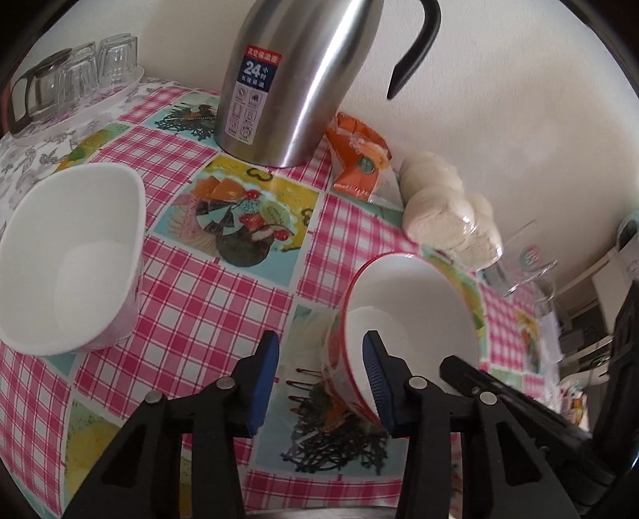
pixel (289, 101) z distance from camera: 17 cm
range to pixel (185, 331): 13 cm
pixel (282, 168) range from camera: 24 cm
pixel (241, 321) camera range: 15 cm
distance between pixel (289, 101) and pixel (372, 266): 16 cm
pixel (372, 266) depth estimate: 13 cm
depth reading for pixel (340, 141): 24 cm
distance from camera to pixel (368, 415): 10 cm
